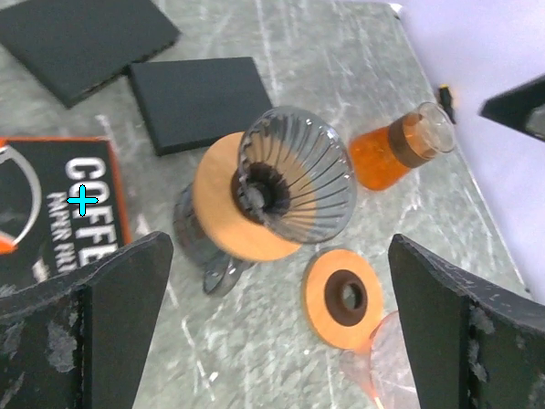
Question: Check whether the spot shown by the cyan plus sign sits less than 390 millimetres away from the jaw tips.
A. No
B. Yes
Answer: B

